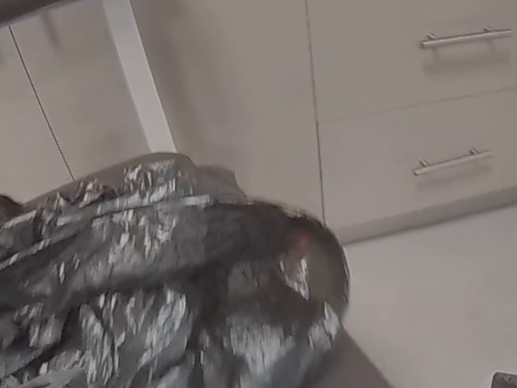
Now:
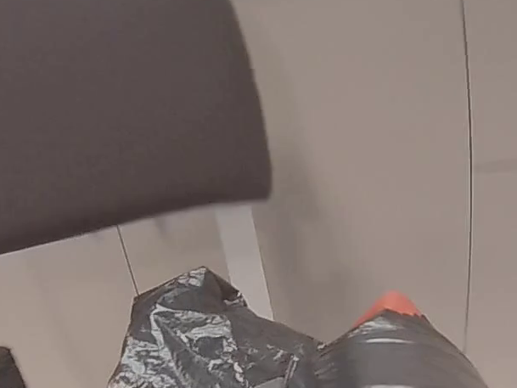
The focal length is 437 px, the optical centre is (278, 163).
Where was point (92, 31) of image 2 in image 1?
out of view
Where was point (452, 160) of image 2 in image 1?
out of view
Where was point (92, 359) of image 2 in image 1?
[10, 179]
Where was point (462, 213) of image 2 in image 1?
[299, 6]
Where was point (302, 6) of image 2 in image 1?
out of view
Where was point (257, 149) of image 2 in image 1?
out of view
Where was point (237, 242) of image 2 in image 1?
[120, 22]
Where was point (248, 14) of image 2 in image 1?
out of view
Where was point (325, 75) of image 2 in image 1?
out of view
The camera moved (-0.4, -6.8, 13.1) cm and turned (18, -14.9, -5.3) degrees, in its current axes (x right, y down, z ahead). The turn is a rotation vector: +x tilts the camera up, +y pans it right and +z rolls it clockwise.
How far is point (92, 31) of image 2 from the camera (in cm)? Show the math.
Match in image 1: out of view, so can't triangulate
Estimated depth ≈ 24.2 cm
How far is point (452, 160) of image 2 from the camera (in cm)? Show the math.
Match in image 1: out of view, so can't triangulate
Estimated depth ≈ 40.9 cm
